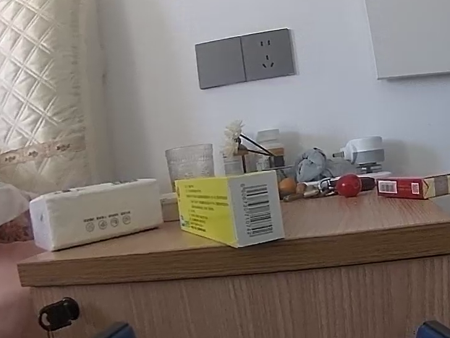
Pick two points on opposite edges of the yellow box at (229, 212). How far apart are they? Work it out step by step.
Actual size ≈ 5.1 cm
Endpoints: (226, 177), (233, 246)
Size in pixels = √((233 - 226)² + (246 - 177)²) = 69 px
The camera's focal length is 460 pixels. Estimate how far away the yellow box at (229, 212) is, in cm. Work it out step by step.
Depth = focal length × actual size / size in pixels = 460 × 5.1 / 69 = 34.0 cm
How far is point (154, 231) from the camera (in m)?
0.499
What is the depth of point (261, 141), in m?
0.763
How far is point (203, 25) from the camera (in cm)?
79.7
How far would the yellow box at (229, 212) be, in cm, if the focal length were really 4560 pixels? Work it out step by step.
Depth = focal length × actual size / size in pixels = 4560 × 5.1 / 69 = 337.0 cm
